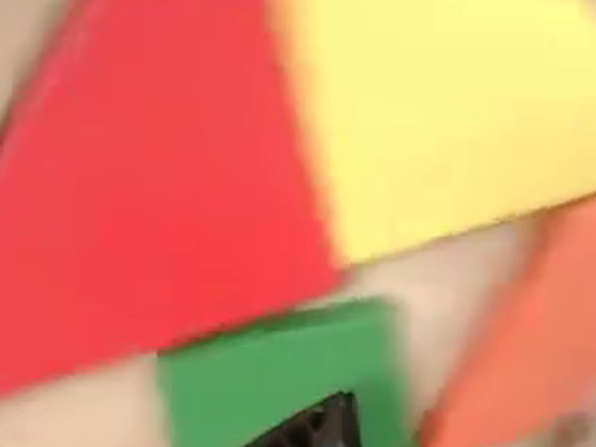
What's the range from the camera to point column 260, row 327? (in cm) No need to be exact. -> about 14 cm
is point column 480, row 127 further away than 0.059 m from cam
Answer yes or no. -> yes
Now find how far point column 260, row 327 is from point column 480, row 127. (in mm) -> about 45 mm
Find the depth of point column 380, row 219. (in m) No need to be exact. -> about 0.14 m
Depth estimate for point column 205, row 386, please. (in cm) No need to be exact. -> about 13 cm
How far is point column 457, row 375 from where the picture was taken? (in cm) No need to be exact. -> about 15 cm
